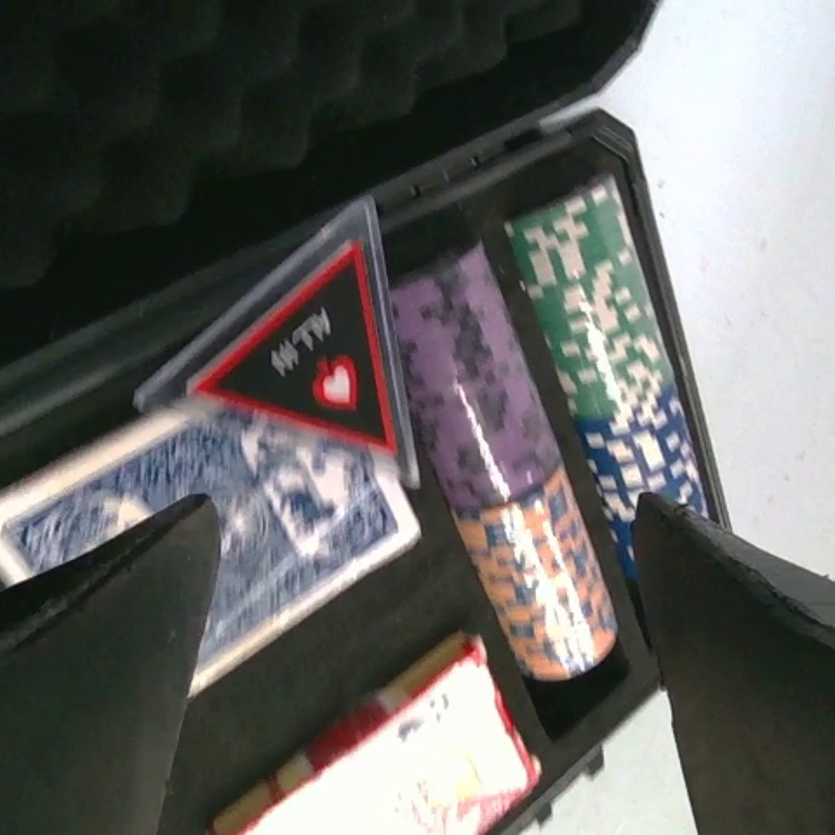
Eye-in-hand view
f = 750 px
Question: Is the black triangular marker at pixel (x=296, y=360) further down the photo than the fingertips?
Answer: No

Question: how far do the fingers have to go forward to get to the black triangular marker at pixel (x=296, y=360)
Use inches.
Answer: Approximately 1.7 in

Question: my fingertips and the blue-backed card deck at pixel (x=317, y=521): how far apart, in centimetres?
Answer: Approximately 5.3 cm

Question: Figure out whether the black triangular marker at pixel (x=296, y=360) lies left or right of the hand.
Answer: Left

